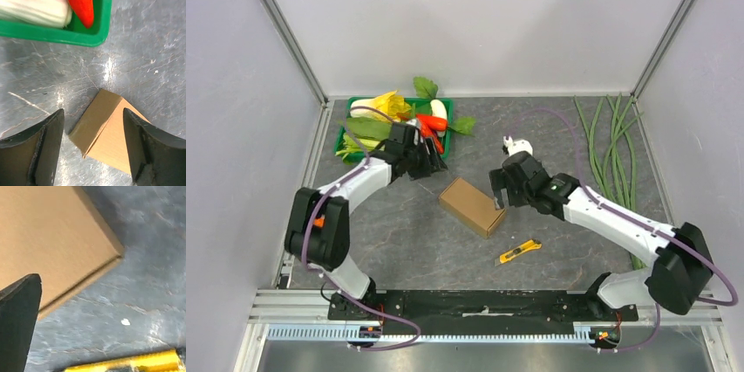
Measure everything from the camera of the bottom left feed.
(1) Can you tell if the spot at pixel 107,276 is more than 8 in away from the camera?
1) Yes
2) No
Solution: 1
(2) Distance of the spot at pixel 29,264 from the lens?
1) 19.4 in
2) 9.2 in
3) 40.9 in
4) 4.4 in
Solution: 2
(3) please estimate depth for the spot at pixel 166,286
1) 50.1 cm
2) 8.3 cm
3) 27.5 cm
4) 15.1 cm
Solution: 3
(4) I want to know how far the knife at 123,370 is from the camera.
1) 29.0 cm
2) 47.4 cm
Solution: 1
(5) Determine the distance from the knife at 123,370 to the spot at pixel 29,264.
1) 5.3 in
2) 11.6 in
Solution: 1
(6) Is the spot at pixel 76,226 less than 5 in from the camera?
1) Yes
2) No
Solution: 2
